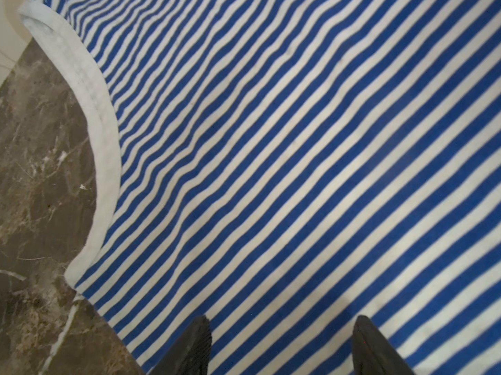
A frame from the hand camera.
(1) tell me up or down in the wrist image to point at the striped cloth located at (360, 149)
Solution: up
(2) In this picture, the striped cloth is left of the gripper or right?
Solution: right
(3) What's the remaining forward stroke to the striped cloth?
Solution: 46 mm
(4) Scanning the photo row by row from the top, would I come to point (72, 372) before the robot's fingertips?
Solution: no
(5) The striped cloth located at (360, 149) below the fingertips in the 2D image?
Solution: no
